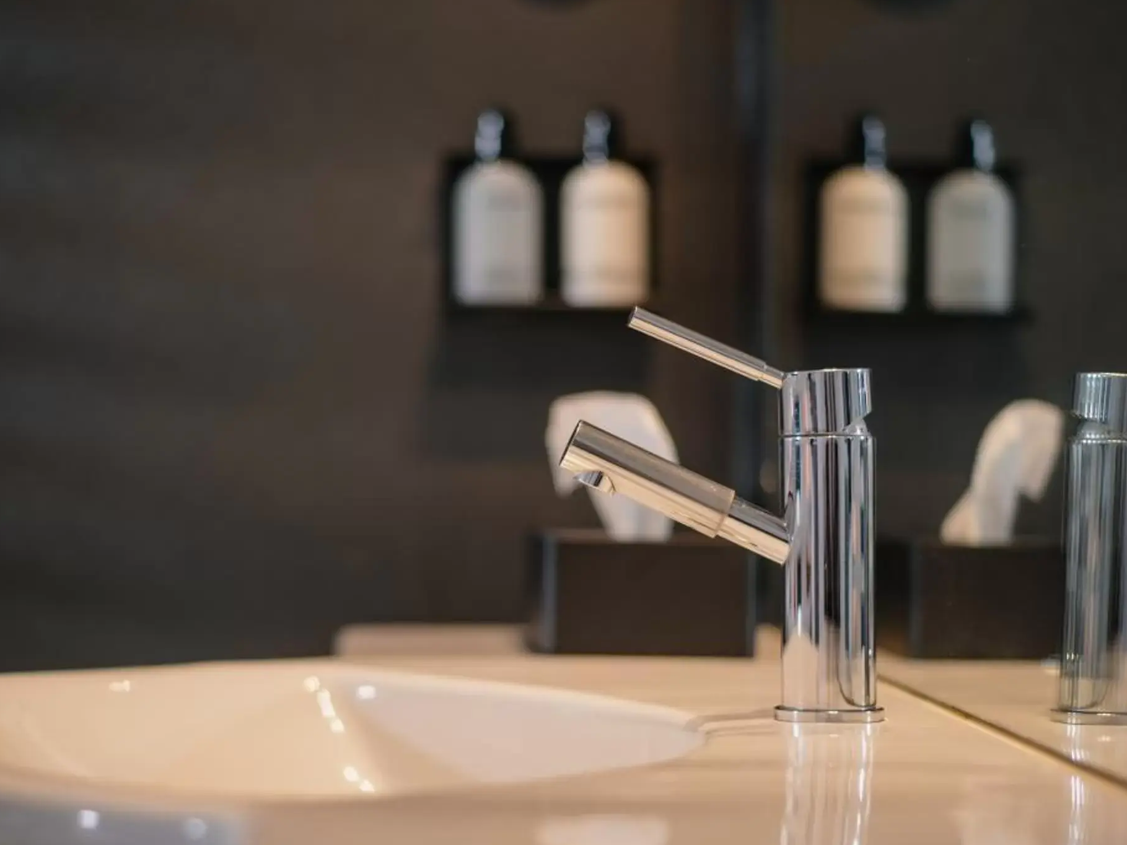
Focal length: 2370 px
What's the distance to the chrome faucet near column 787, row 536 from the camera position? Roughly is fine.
1.2 m
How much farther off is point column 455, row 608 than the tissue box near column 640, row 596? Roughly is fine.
0.4 m
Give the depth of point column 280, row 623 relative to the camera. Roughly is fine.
2.0 m
